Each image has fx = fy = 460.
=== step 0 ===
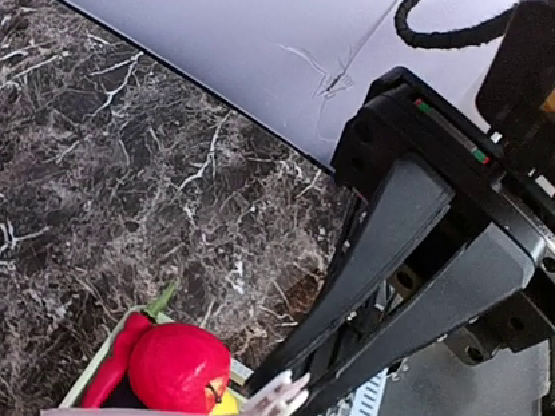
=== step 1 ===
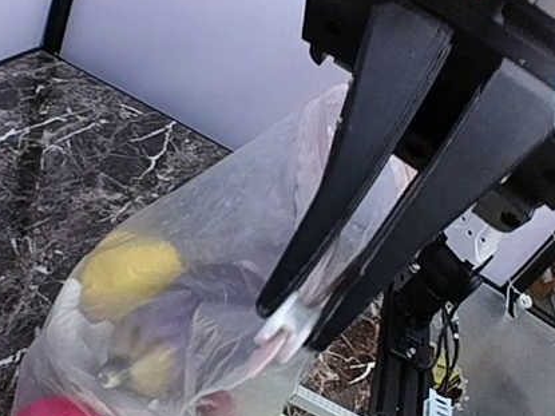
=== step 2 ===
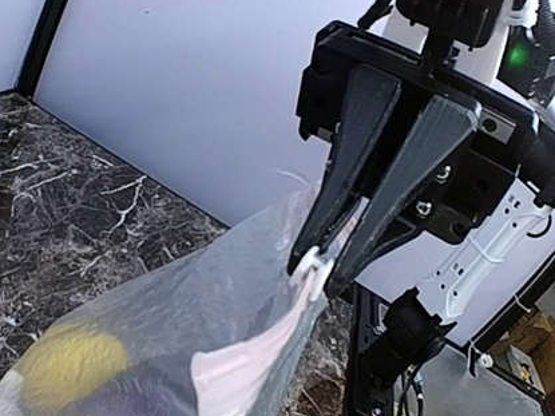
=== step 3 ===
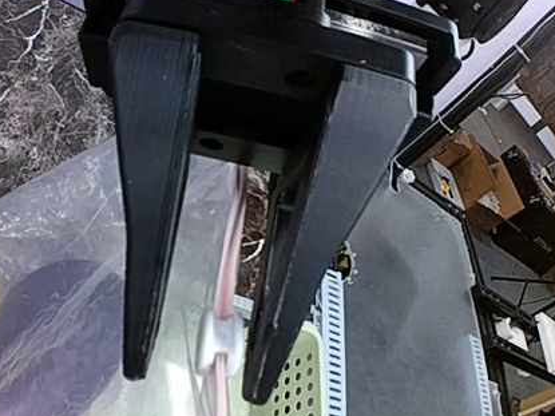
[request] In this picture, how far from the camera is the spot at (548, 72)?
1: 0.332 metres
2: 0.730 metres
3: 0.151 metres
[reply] 2
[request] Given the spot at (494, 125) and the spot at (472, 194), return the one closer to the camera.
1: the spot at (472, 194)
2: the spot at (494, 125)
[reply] 1
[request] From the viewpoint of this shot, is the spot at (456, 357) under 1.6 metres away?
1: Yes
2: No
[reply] 1
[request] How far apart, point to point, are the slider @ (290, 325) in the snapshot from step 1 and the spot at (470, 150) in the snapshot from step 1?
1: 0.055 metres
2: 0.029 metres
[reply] 1
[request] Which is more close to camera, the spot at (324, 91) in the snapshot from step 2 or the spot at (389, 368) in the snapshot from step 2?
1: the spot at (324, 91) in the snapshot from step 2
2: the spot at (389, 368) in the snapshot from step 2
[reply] 1
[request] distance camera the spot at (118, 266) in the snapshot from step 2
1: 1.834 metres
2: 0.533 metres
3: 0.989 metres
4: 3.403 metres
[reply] 2
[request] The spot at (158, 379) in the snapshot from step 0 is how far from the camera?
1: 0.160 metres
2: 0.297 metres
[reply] 2
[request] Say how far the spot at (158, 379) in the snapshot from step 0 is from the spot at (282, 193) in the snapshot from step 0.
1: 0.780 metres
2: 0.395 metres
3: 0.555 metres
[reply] 2
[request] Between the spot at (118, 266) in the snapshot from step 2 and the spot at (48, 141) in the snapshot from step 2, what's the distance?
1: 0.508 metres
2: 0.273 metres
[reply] 2
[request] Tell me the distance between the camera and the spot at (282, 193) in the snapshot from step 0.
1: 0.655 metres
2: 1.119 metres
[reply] 1
